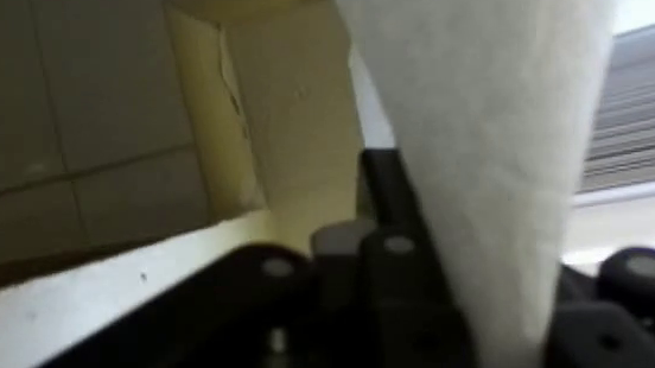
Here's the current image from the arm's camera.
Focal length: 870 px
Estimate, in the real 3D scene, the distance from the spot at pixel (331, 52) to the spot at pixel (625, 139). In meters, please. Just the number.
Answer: 0.109
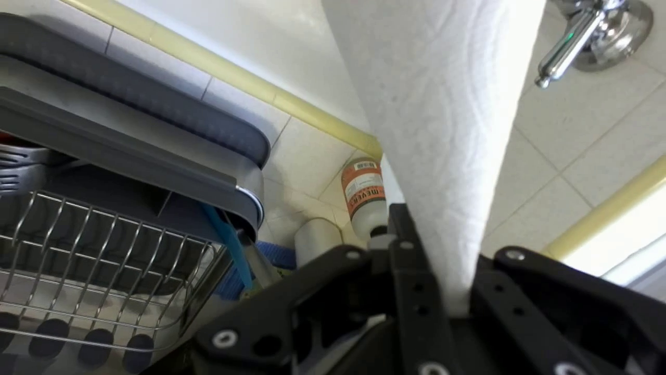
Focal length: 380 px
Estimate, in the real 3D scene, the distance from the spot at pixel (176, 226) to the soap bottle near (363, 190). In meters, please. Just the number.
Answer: 0.234
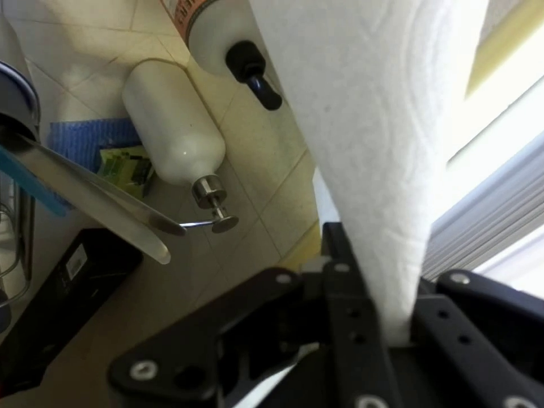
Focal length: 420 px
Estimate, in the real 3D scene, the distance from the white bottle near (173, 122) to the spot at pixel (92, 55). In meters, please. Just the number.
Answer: 0.101
